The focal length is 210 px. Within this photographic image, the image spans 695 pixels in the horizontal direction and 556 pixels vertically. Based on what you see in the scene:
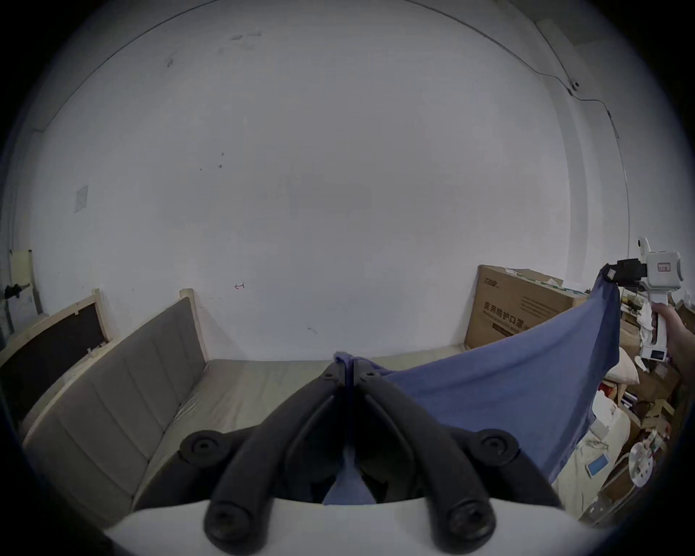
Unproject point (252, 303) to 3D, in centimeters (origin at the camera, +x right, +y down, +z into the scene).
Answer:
(-43.8, 11.2, 88.3)

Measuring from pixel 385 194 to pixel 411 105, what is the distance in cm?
53.3

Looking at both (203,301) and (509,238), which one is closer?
(203,301)

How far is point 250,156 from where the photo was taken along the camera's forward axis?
2.396 feet

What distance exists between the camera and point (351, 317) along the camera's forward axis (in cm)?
97.4

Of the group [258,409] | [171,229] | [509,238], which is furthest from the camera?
[509,238]

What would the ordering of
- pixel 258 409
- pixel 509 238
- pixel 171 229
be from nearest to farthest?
pixel 258 409
pixel 171 229
pixel 509 238

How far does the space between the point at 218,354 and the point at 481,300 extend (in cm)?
149.5

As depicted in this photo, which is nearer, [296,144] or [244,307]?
[296,144]

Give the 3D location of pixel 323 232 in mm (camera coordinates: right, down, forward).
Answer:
(-104, -199, 864)

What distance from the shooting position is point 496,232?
0.993 metres

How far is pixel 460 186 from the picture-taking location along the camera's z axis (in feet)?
2.982

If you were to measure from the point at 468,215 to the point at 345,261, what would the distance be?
710mm

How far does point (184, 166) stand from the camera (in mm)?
672

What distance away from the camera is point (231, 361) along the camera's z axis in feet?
2.966

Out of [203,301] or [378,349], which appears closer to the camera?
[203,301]

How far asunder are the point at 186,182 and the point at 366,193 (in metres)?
0.850

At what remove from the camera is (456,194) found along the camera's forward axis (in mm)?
916

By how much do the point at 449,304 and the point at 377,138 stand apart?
935mm

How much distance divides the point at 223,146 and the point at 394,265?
3.222ft

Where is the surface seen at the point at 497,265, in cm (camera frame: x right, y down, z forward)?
(91.4, -8.4, 103.9)

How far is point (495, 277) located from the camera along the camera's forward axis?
0.931 metres

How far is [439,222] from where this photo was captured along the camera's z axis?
0.939 metres
